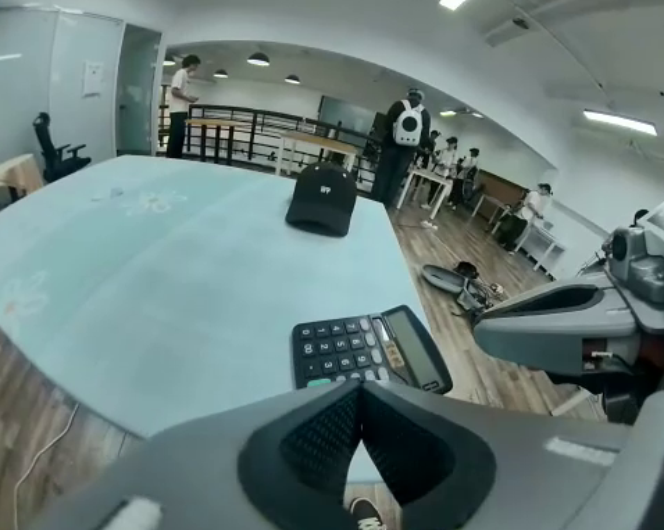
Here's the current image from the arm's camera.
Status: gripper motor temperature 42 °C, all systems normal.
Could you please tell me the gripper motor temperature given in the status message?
The reported gripper motor temperature is 42 °C.
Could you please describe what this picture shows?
A wide-angle view from a gripper shows a light blue table with a black cap and a calculator on it, in a large room where several people are standing in the background.
In this image, is pixel column 521, row 397 over 200 centimetres away from the camera? Answer in JSON.
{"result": false}
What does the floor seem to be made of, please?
The floor seems to be made of wood or wood-look planks.
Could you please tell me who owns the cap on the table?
I'm sorry, but the photo can't tell me who owns the cap.
